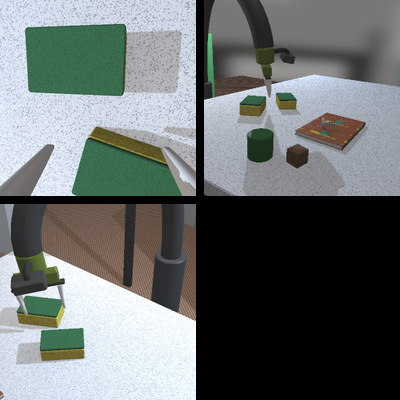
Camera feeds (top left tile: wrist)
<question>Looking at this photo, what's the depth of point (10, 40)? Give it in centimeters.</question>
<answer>17.8</answer>
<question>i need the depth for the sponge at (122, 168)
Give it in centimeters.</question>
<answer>13.0</answer>
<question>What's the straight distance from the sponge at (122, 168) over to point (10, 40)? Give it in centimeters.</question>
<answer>18.9</answer>
